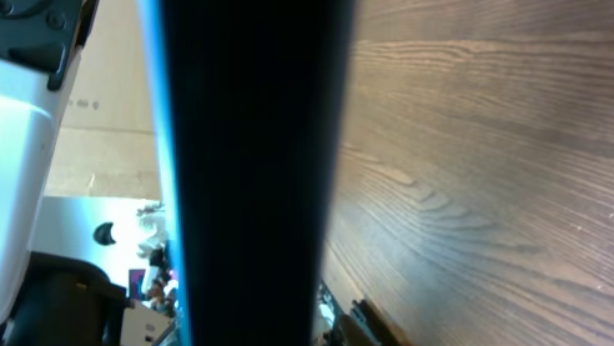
Camera distance of the spot at pixel x=600, y=260?
A) 62 centimetres
B) 29 centimetres
B) 29 centimetres
Camera distance of the spot at pixel x=532, y=106?
A) 75 centimetres
B) 35 centimetres
B) 35 centimetres
Camera distance of the spot at pixel x=134, y=164?
A) 55 centimetres
B) 87 centimetres
B) 87 centimetres
Camera distance of the spot at pixel x=350, y=250?
A) 33 centimetres
B) 23 centimetres
C) 47 centimetres
D) 66 centimetres
D) 66 centimetres
Camera distance of the spot at pixel x=139, y=171?
A) 40 centimetres
B) 59 centimetres
C) 87 centimetres
D) 27 centimetres
C) 87 centimetres
Camera distance of the spot at pixel x=595, y=63?
A) 86 centimetres
B) 31 centimetres
C) 51 centimetres
D) 18 centimetres
B) 31 centimetres
How far is the spot at pixel x=524, y=168 from me, looking through this camera?
A) 109 centimetres
B) 20 centimetres
C) 62 centimetres
D) 36 centimetres
D) 36 centimetres
